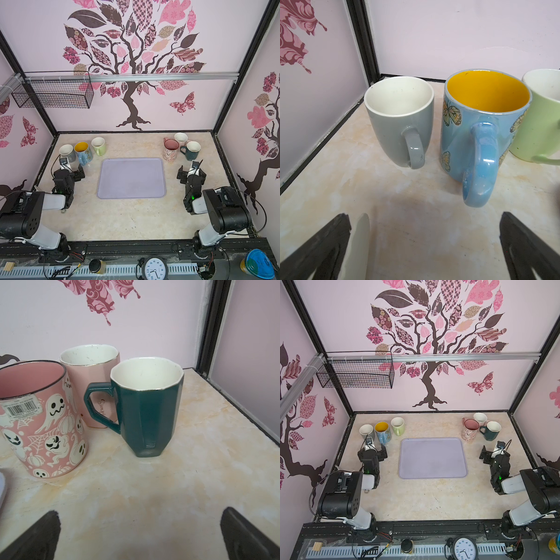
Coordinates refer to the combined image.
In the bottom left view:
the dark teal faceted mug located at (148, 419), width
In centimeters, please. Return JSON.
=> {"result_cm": 10.4}
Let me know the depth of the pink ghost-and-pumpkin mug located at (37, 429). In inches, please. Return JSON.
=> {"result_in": 7.0}
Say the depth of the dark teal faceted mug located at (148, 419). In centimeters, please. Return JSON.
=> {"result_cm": 19.8}
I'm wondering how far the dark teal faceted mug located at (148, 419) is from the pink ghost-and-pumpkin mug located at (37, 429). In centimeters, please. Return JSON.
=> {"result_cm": 12.1}
